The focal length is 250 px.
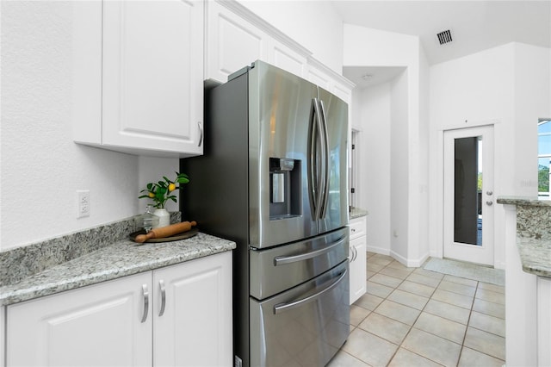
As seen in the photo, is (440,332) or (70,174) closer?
(70,174)

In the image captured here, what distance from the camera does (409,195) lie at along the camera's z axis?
3.79m

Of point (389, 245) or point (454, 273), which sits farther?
point (389, 245)

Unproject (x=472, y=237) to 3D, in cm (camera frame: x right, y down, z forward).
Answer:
(308, 84, 392)

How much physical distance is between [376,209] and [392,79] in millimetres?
2227

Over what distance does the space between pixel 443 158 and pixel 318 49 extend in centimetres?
279

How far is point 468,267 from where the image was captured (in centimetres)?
370

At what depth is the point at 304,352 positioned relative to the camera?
1.46m

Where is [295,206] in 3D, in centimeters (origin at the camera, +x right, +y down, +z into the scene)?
(12, 13, 147)

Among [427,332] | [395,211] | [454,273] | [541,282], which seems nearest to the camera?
[541,282]

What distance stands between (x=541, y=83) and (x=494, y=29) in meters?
1.11

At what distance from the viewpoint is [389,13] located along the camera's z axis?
3.32 metres

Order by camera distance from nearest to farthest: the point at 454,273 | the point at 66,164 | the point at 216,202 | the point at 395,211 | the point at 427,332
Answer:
the point at 66,164 → the point at 216,202 → the point at 427,332 → the point at 454,273 → the point at 395,211

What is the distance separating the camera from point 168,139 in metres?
1.36

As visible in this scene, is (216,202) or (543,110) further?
(543,110)

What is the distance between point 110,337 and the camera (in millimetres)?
929

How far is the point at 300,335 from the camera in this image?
1430 mm

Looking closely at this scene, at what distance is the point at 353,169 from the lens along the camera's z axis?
4645 mm

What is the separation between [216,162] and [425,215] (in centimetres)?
387

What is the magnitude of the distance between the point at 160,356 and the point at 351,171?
13.8 ft

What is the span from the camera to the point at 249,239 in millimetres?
1290

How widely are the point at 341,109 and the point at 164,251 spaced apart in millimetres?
1432

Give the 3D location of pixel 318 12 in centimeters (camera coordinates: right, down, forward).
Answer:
(51, -203, 297)
